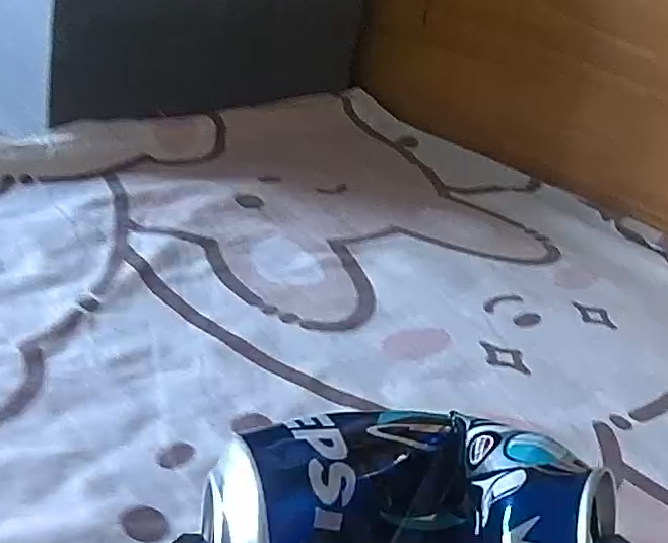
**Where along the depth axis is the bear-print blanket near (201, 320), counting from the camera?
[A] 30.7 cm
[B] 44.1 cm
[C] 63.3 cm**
[B] 44.1 cm

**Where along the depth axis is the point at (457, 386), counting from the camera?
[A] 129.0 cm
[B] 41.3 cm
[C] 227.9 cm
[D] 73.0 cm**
[B] 41.3 cm

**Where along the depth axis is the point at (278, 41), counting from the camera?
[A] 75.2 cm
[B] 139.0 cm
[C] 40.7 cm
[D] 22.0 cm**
[A] 75.2 cm

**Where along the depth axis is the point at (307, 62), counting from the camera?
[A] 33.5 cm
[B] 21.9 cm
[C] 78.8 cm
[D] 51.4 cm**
[C] 78.8 cm

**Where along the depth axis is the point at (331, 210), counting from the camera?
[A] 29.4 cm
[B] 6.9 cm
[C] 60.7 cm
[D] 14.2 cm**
[C] 60.7 cm

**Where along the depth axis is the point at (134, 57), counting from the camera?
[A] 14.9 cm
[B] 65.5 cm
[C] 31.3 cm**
[B] 65.5 cm

